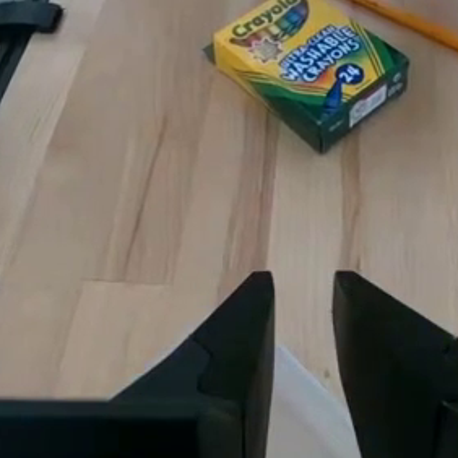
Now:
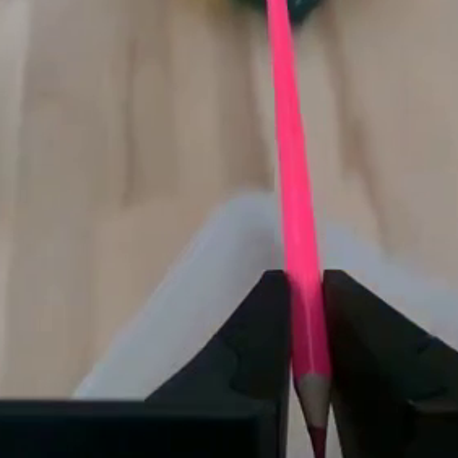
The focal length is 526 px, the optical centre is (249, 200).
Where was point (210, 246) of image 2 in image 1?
hidden
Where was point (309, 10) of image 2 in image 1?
[340, 137]
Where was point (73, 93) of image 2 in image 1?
[99, 152]
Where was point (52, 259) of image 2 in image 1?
[33, 312]
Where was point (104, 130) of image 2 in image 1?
[118, 198]
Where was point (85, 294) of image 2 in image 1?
[54, 358]
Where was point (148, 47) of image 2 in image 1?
[181, 128]
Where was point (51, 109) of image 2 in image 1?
[73, 162]
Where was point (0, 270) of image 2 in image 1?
out of view
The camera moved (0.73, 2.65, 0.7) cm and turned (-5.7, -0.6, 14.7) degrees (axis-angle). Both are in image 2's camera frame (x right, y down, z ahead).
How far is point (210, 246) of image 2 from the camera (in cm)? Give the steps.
Same point in image 1: hidden, so can't triangulate
Depth ≈ 24.8 cm
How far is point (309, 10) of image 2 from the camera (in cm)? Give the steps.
Same point in image 1: (340, 137)
Lens distortion: small
Without the rotation = (340, 137) rotated by (5.7, 0.6, -14.7) degrees = (321, 61)
Disparity in y = 61 − 10 = 51 px
Pixels from centre = 61 − 200 = -139 px
Depth = (focal length × move down − pixels from centre × move ahead) ÷ disparity = (526 × 2.65 − (-139) × 0.7) ÷ 51 = (1393.9 − (-97.3)) ÷ 51 = 1491.2 ÷ 51 = 29.2 cm
